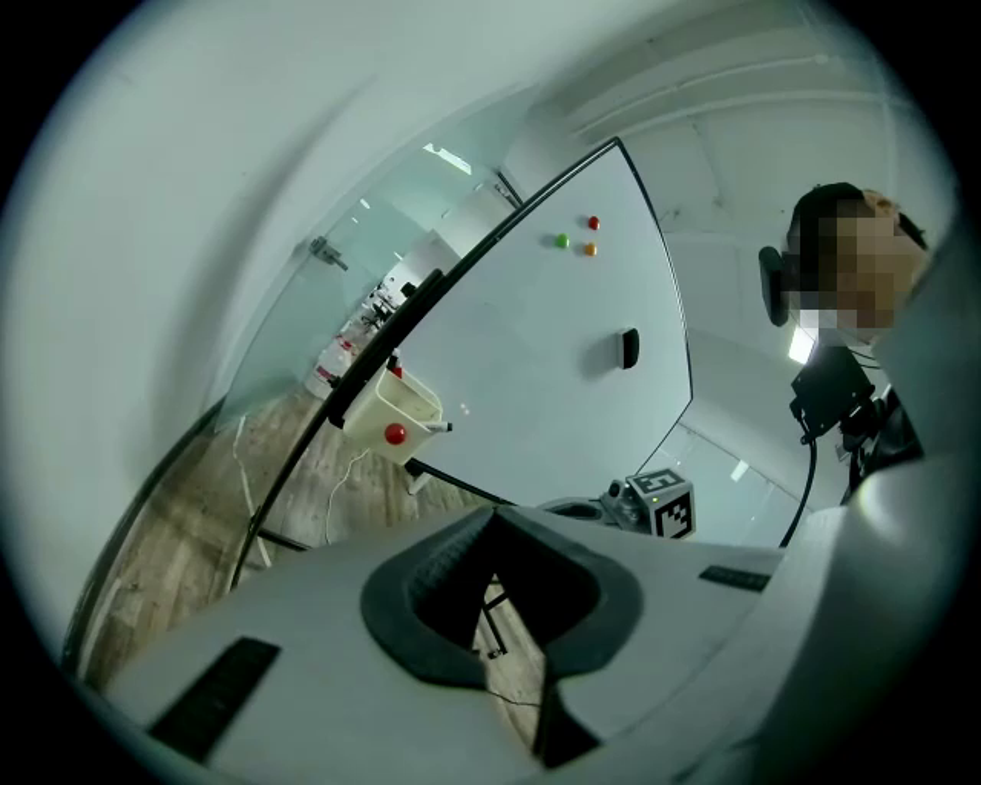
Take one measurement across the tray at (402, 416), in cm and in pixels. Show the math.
Physical size: about 11.6 cm
Opposite edges: (362, 392), (425, 442)
Size in the image = sqrt((425 - 362)^2 + (442 - 392)^2) = 80 px
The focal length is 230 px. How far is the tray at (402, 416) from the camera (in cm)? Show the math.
Depth = focal length * physical size / size in the image = 230 * 11.6 / 80 = 33.4 cm
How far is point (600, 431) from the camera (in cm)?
69.9
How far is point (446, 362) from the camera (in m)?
0.417
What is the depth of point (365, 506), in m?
1.211
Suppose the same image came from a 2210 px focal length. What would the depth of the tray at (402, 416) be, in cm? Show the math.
Depth = focal length * physical size / size in the image = 2210 * 11.6 / 80 = 320.4 cm
